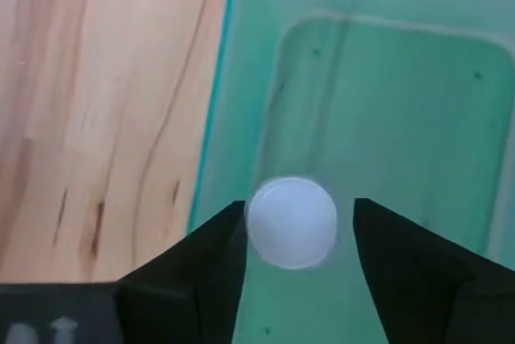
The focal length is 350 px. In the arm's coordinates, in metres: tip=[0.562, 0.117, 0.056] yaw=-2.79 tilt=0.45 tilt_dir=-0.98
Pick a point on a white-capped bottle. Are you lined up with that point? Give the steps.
White-capped bottle: pixel (291, 222)
Where the gripper would land: (298, 214)
Offset right in the image ≈ -0.003 m
Offset up in the image ≈ -0.001 m
Image right, in the arm's axes = (cos(yaw), sin(yaw)) = (cos(-2.79), sin(-2.79)) = (-0.939, -0.344)
Image up, in the arm's axes = (-sin(yaw), cos(yaw)) = (0.344, -0.939)
Move = offset right · image right + offset up · image up = -0.003 · (-0.939, -0.344) + (-0.001) · (0.344, -0.939) = (0.002, 0.002) m
Target = tip + move = (0.562, 0.117) + (0.002, 0.002) = (0.564, 0.119) m
Length of the move = √(0.002² + 0.002²) = 0.003 m
Lined up (within 0.02 m)? 0.003 < 0.02, so yes
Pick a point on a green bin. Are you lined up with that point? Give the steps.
Green bin: pixel (404, 98)
Where the gripper would land: (298, 214)
Offset right in the image ≈ 0.047 m
Offset up in the image ≈ 0.049 m
Image right, in the arm's axes = (cos(yaw), sin(yaw)) = (cos(-2.79), sin(-2.79)) = (-0.939, -0.344)
Image up, in the arm's axes = (-sin(yaw), cos(yaw)) = (0.344, -0.939)
Move = offset right · image right + offset up · image up = 0.047 · (-0.939, -0.344) + 0.049 · (0.344, -0.939) = (-0.027, -0.062) m
Target = tip + move = (0.562, 0.117) + (-0.027, -0.062) = (0.535, 0.055) m
Length of the move = √((-0.027)² + (-0.062)²) = 0.068 m
Lined up (within 0.02 m)? 0.068 ≥ 0.02, so no
